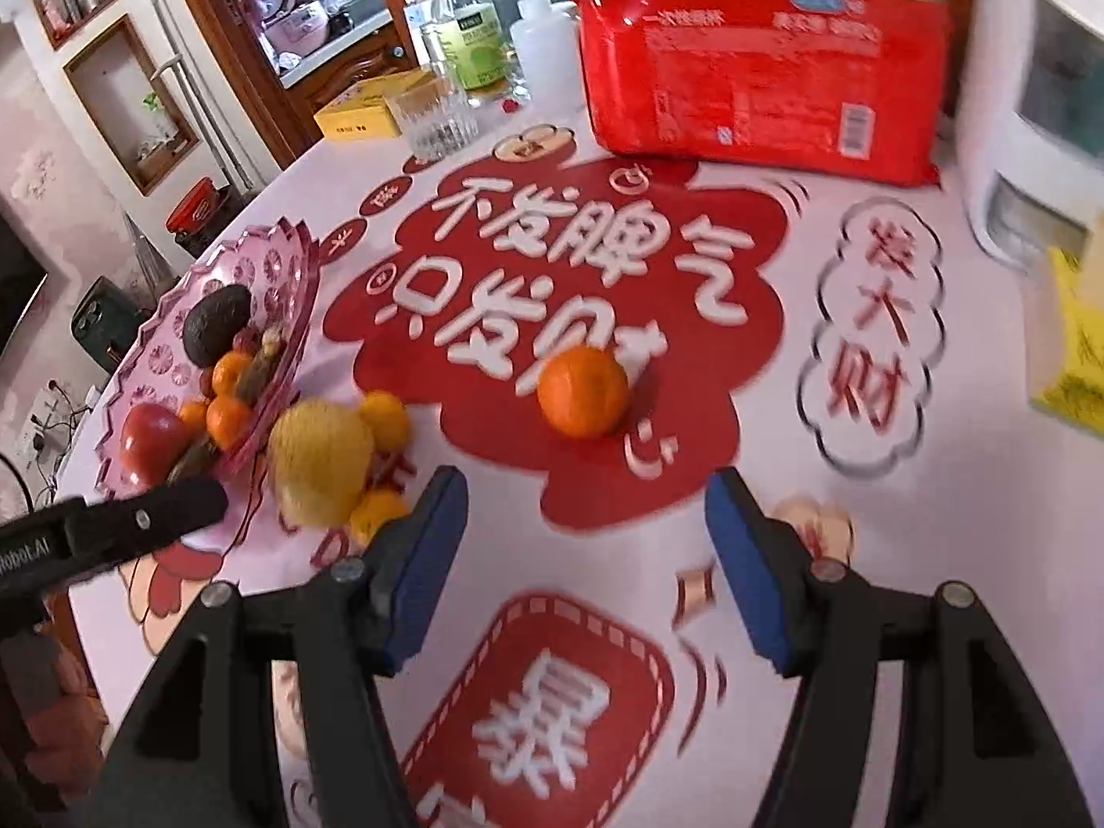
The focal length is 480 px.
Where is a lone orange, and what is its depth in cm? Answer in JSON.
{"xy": [582, 392], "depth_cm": 21.9}
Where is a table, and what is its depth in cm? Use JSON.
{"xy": [937, 555], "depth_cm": 16.8}
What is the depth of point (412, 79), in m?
0.519
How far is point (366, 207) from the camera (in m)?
0.435
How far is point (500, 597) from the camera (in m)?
0.205
